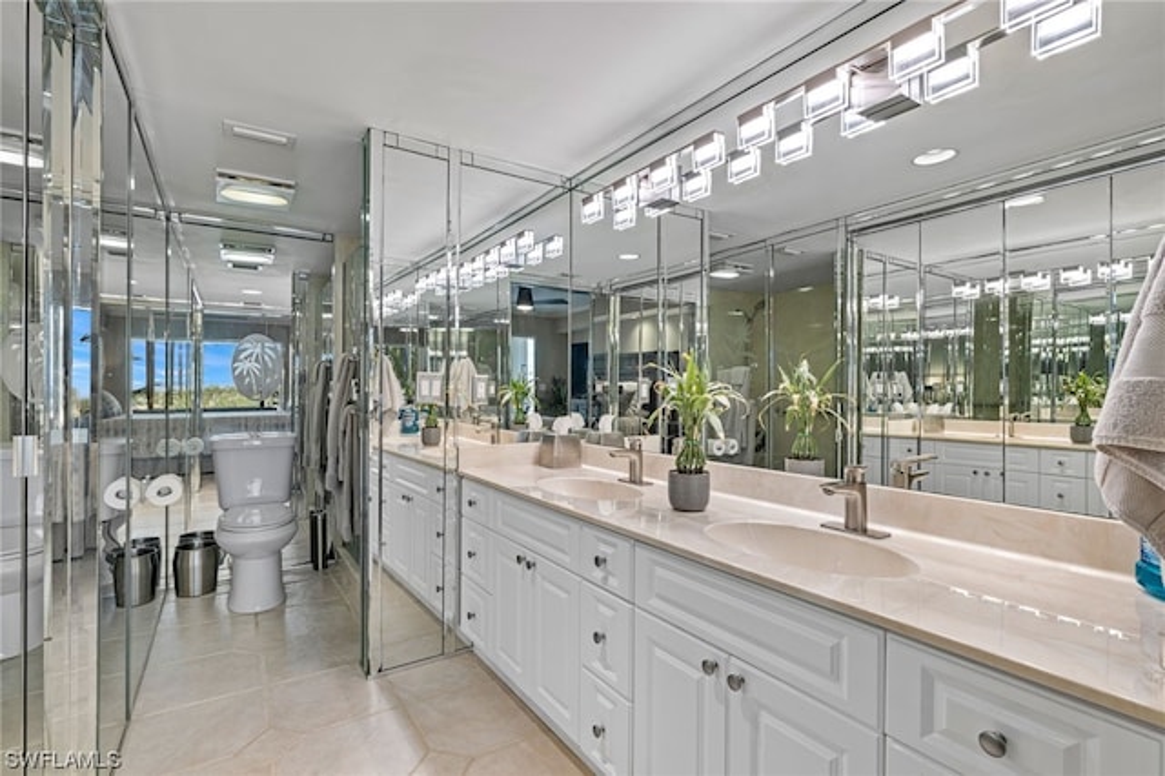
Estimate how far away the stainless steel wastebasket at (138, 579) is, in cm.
262.1
